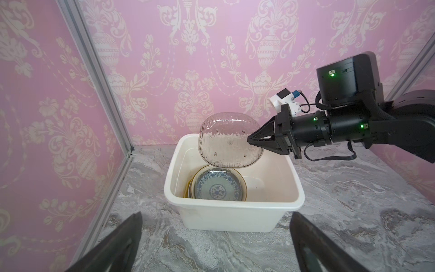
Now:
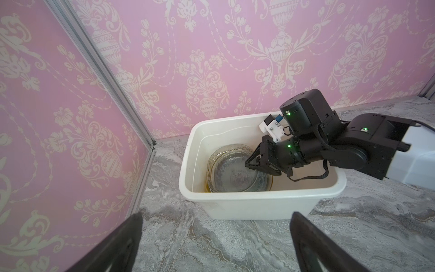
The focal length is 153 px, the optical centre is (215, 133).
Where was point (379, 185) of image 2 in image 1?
[327, 206]
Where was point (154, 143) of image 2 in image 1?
[132, 149]
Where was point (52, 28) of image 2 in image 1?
[55, 21]
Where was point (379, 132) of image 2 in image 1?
moved
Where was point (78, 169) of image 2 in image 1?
[51, 164]
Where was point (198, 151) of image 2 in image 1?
[182, 161]
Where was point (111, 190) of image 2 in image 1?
[81, 192]
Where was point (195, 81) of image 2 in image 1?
[185, 96]
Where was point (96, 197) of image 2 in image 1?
[64, 197]
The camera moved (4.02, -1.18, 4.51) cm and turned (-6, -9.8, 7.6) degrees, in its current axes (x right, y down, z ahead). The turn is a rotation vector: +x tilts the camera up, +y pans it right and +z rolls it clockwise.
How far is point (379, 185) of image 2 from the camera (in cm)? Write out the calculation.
Same point in image 1: (327, 206)
Lens distortion: small, but non-square pixels can throw off triangulation
Depth by eye ≈ 42.0 cm
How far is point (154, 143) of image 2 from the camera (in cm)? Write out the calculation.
Same point in image 1: (132, 149)
Lens distortion: small
Without the rotation = (132, 149) rotated by (6, 9.8, -7.6) degrees = (165, 141)
Shift in x = 165 - 154 = 11 px
Pixels from centre = 165 - 215 = -50 px
Depth = (focal length · move right - pixels from centre · move ahead) / shift = (153 · 4.02 - (-50) · 4.51) / 11 = (615.06 - (-225.5)) / 11 = 840.56 / 11 = 76.4 cm
